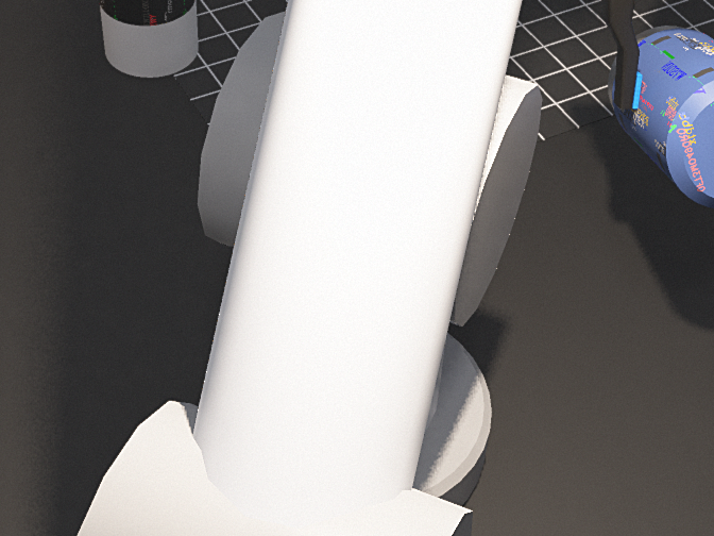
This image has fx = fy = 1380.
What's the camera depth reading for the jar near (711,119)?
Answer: 59.9 centimeters, roughly.
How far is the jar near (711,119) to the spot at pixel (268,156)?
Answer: Estimated: 24.6 centimeters.
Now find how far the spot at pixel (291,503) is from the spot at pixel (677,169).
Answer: Straight line: 27.3 centimeters.
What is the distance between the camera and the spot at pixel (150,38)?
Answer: About 84.6 centimeters.
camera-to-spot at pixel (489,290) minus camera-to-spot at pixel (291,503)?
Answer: Depth difference is 33.4 centimeters.
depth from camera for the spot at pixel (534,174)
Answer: I'd say 82.2 centimeters.
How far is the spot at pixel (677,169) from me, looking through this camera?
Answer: The camera is 60.9 centimeters from the spot at pixel (677,169).
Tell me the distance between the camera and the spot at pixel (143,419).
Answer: Approximately 68.6 centimeters.
